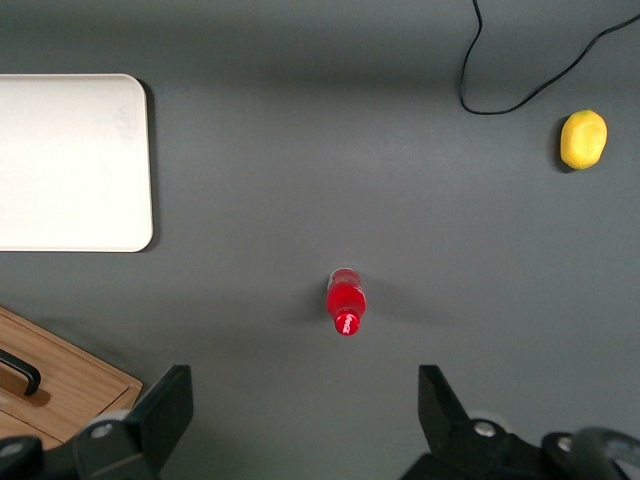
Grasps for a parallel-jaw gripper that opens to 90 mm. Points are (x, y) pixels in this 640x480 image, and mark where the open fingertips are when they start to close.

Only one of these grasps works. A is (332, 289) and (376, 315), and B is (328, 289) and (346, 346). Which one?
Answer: B

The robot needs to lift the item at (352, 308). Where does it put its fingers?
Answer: [[320, 314], [371, 304]]

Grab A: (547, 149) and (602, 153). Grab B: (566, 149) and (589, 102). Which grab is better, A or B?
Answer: A

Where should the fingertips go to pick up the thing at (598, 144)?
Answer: [[574, 109], [580, 171]]

